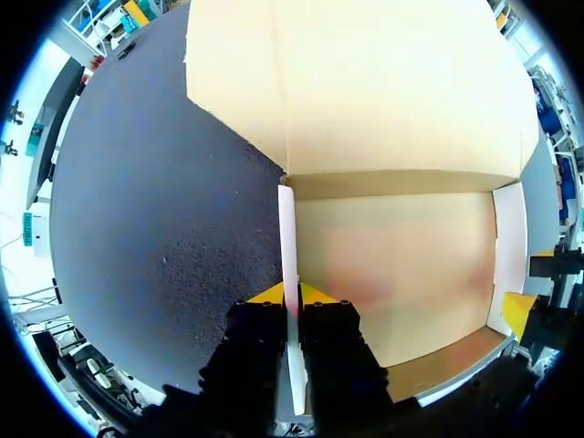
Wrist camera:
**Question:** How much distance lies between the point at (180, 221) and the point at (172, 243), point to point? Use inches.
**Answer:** 0.7 in.

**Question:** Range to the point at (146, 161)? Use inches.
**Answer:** 5.0 in.

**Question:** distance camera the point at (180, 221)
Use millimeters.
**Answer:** 120 mm.

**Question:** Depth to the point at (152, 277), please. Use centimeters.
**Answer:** 11.8 cm.

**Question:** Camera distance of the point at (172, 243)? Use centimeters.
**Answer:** 11.9 cm.

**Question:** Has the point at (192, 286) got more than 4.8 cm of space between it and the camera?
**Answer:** Yes.

